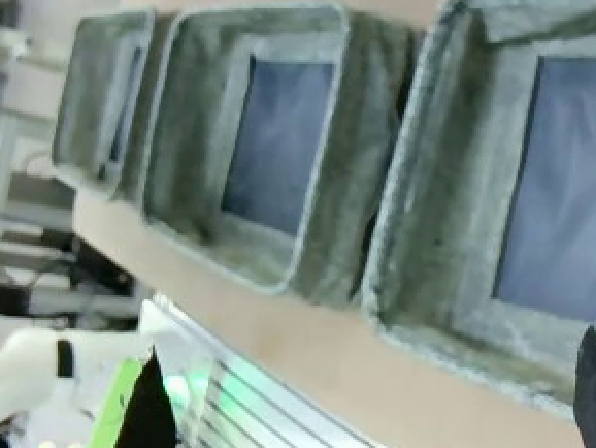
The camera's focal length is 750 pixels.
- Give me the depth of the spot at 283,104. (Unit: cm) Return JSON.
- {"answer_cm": 69.4}
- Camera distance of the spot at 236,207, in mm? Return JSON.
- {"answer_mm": 740}
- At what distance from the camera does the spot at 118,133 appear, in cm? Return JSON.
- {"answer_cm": 102.8}
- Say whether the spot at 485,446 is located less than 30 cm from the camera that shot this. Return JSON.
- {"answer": false}
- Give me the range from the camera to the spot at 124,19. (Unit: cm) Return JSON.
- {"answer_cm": 94.7}
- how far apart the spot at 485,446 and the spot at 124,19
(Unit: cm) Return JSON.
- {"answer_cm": 72.1}
